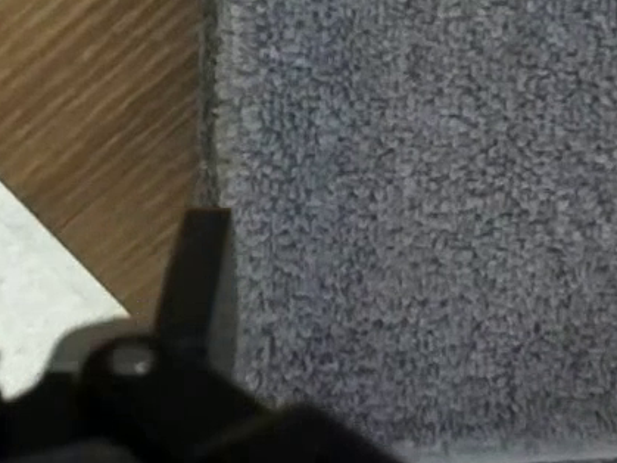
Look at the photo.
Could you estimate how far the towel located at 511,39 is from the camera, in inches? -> about 10.0in
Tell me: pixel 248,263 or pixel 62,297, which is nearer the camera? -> pixel 248,263
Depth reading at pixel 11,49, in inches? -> about 10.2in
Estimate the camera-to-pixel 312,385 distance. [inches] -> about 10.6in
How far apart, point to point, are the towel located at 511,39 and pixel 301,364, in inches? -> about 3.7in
